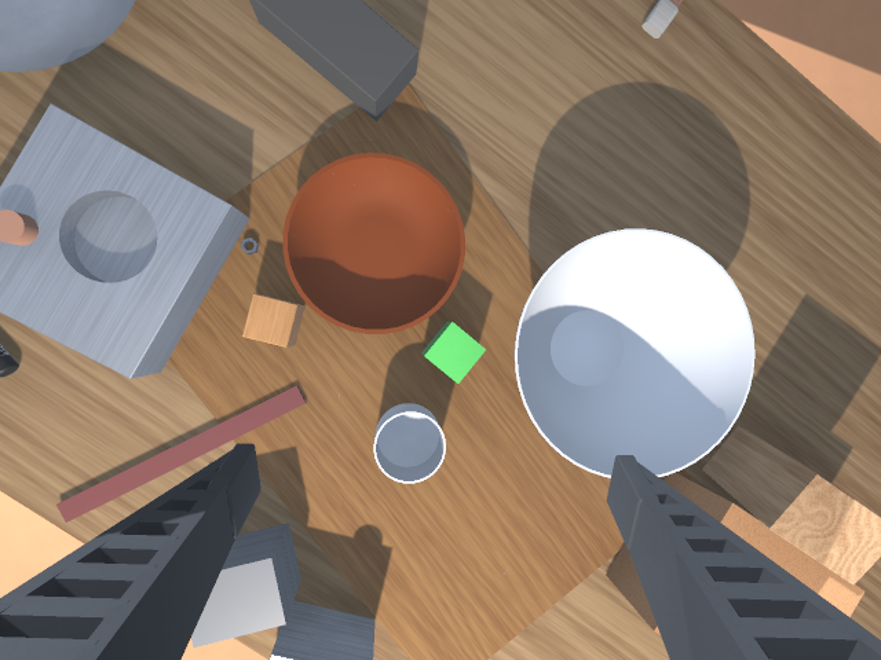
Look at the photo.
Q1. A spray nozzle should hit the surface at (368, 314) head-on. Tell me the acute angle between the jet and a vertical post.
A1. 48°.

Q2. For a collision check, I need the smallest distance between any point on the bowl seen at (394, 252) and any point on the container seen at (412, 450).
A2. 51 mm.

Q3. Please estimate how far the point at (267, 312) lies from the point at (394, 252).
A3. 92 mm.

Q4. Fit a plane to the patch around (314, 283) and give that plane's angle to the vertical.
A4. 38°.

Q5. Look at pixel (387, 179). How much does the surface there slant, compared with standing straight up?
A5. 41°.

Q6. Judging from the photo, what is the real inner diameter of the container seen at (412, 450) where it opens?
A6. 43 mm.

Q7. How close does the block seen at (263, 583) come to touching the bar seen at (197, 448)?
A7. 55 mm.

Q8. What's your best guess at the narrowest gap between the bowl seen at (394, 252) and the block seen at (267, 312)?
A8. 5 mm.

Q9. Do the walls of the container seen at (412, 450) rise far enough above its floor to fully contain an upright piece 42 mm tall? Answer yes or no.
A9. No.

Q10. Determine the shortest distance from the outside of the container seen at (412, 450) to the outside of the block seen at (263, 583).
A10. 78 mm.

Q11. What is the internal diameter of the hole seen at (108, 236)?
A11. 53 mm.

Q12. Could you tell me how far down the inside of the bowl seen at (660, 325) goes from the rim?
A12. 71 mm.

